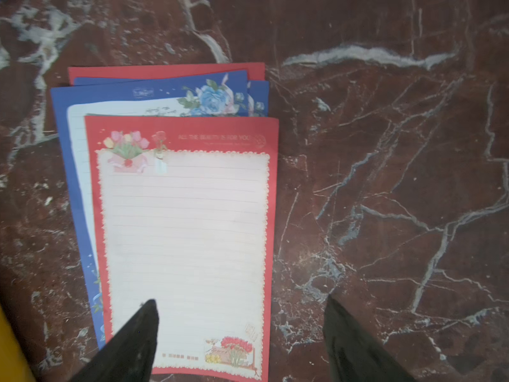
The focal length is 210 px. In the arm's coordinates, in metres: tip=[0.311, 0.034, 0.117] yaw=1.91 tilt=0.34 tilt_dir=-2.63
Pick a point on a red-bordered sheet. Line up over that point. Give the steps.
Red-bordered sheet: at (184, 175)
Where the gripper would land: (247, 235)
Error right in the image ≈ -0.057 m
Error up in the image ≈ 0.048 m
Image right, in the arm's axes = (cos(yaw), sin(yaw)) = (cos(1.91), sin(1.91)) = (-0.333, 0.943)
Image up, in the arm's axes = (-sin(yaw), cos(yaw)) = (-0.943, -0.333)
Move = error right * image right + error up * image up = -0.057 * (-0.333, 0.943) + 0.048 * (-0.943, -0.333) = (-0.026, -0.070) m
New position = tip + move = (0.311, 0.034) + (-0.026, -0.070) = (0.285, -0.036) m
Length of the move = sqrt((-0.026)^2 + (-0.070)^2) = 0.075 m
Lined up to begin with (within 0.02 m)? 0.075 >= 0.02, so no
